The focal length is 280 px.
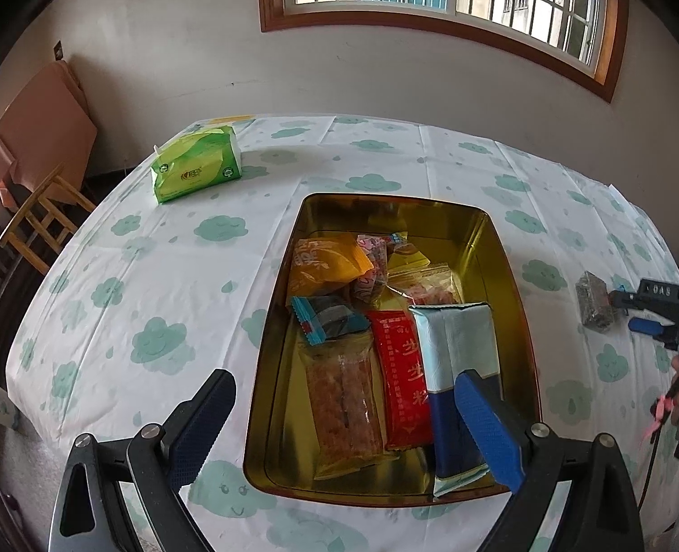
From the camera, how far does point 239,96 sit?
107.6cm

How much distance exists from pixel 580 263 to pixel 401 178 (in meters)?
0.274

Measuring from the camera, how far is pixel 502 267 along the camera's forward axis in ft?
0.656

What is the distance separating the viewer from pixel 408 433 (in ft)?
0.506

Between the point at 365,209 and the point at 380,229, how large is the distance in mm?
29

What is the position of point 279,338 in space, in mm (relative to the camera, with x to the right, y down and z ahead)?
(-43, 44, 193)

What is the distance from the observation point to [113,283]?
0.834 ft

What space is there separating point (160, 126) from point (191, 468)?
1.844 m

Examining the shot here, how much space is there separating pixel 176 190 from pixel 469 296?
1.279 feet

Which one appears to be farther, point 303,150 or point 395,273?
point 303,150

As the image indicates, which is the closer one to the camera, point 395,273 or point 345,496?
point 345,496

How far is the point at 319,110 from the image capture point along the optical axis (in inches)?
42.62

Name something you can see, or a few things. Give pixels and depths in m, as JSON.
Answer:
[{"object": "red packet", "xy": [403, 379], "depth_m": 0.177}, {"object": "pale blue packet", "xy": [455, 361], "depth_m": 0.146}, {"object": "green tissue pack", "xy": [196, 168], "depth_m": 0.325}, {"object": "worktop", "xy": [167, 280], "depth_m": 0.253}, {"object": "orange bag", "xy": [324, 262], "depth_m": 0.215}, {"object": "gold tin", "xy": [501, 258], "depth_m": 0.203}]

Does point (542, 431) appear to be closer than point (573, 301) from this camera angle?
Yes

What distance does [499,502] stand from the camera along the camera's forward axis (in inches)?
4.85

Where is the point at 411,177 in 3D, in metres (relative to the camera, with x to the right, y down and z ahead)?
(0.098, -0.135, 0.355)

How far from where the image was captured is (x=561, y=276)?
9.84 inches

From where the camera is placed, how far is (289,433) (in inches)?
6.56
